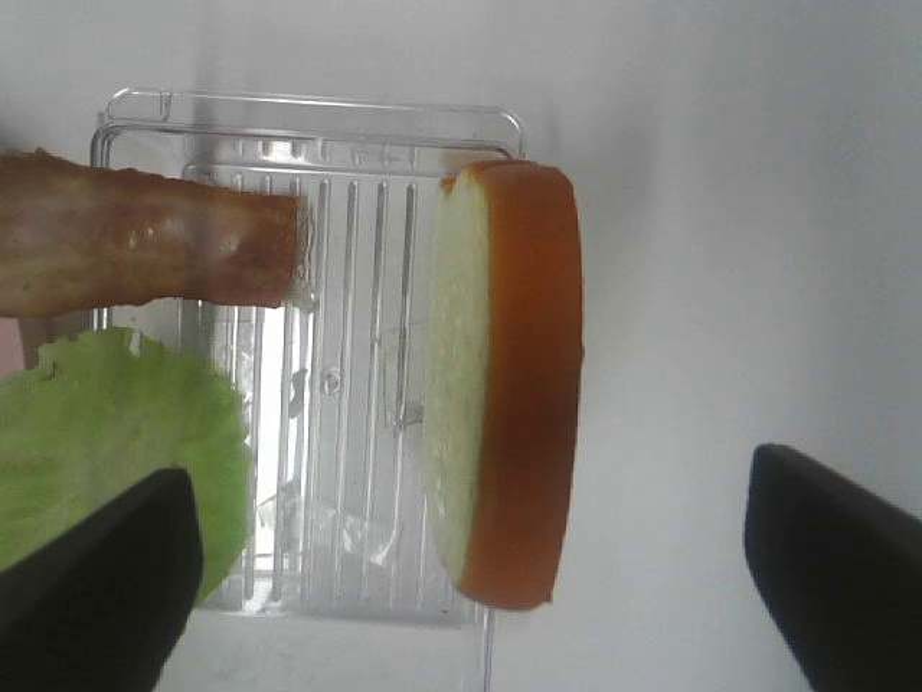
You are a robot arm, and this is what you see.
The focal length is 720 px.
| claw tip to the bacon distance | 15 cm |
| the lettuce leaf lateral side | left |
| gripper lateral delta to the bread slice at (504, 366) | 1 cm right |
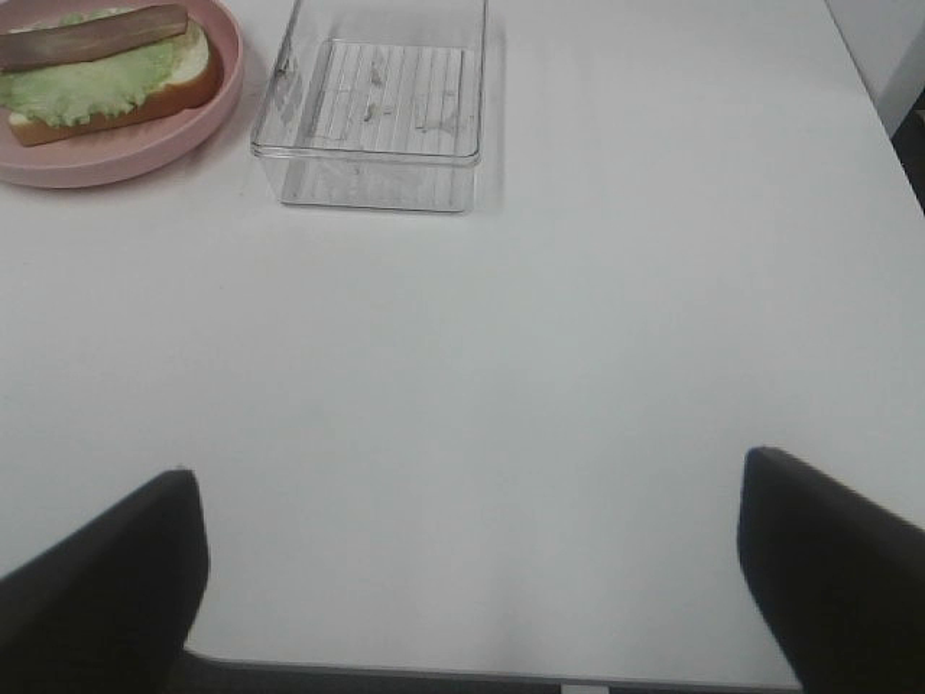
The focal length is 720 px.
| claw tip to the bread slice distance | 45 cm |
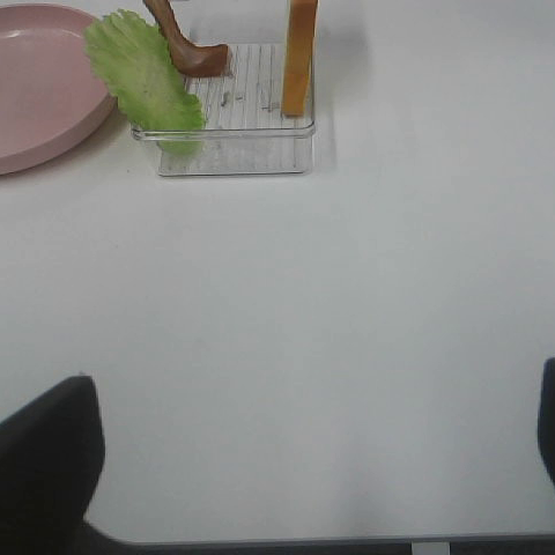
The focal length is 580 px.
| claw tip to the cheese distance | 38 cm |
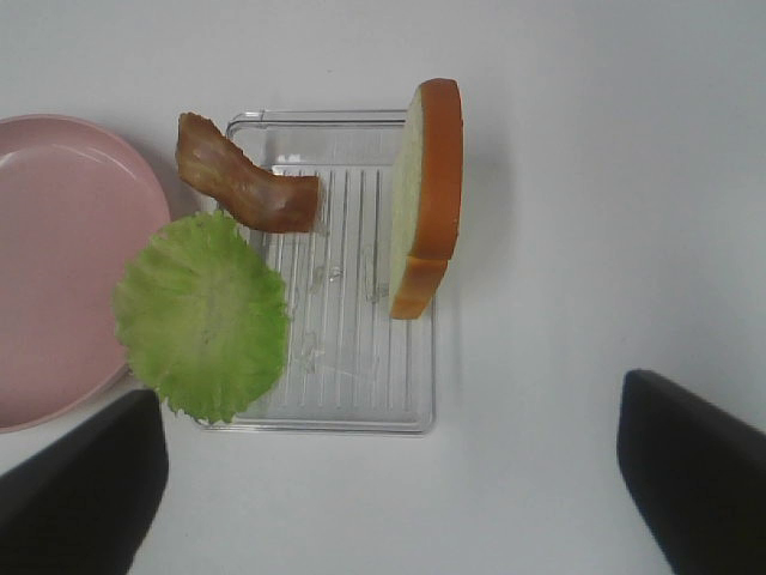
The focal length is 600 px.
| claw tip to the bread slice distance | 16 cm |
